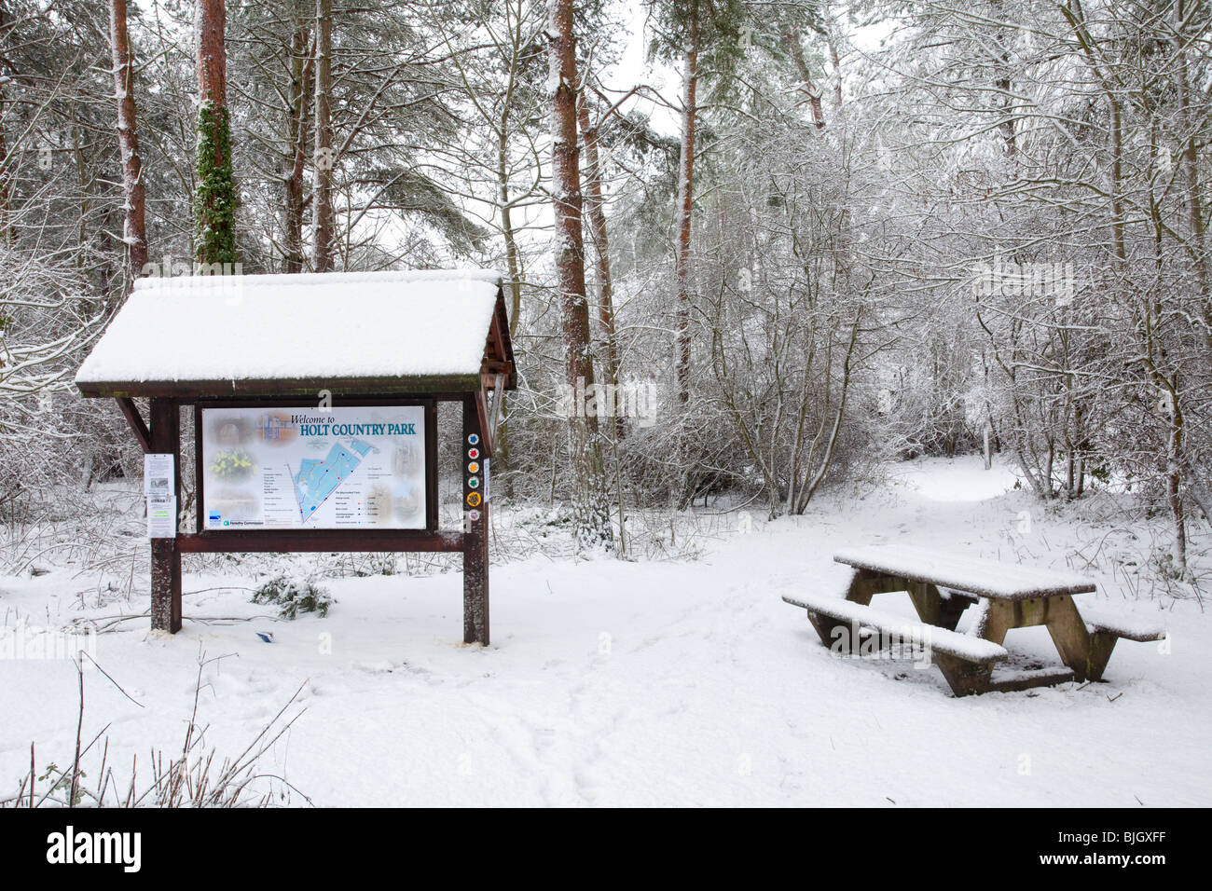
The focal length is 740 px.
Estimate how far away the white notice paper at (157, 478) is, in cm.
511.7
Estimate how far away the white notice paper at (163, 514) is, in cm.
510.9
